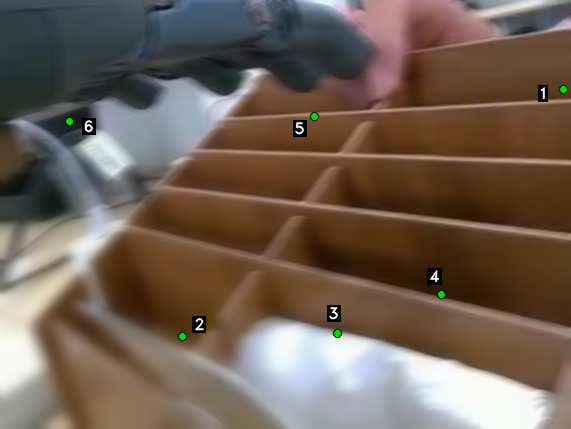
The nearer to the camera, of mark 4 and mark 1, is mark 4.
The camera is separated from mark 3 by 157 mm.
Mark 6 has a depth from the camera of 657 mm.
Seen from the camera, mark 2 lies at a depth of 248 mm.
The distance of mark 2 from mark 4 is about 128 mm.
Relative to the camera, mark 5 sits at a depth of 233 mm.
